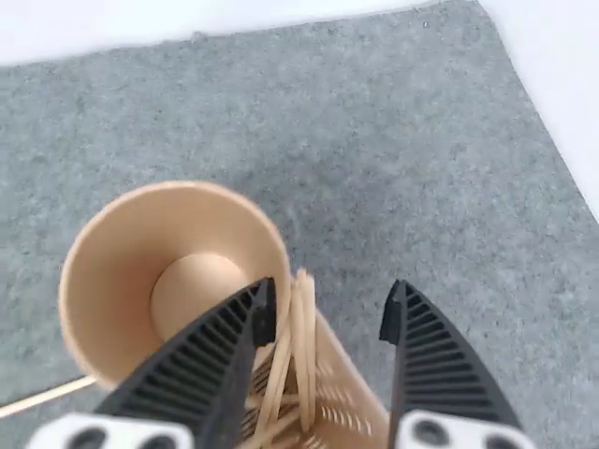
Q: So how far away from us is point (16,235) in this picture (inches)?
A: 12.6 inches
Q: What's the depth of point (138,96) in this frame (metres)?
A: 0.374 metres
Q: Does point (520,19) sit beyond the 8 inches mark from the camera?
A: yes
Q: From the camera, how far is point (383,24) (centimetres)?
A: 44.5 centimetres
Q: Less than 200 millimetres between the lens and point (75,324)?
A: yes
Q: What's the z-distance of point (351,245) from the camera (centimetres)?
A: 35.9 centimetres
